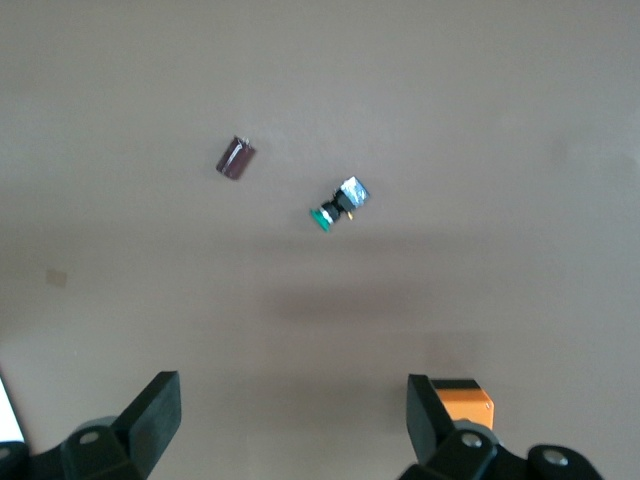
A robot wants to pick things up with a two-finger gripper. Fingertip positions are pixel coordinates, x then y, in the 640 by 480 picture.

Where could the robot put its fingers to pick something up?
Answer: [[326, 188], [356, 222]]

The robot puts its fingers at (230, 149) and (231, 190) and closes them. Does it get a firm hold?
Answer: No

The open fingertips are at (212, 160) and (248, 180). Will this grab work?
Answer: Yes

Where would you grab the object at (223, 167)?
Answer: [[220, 148], [253, 169]]

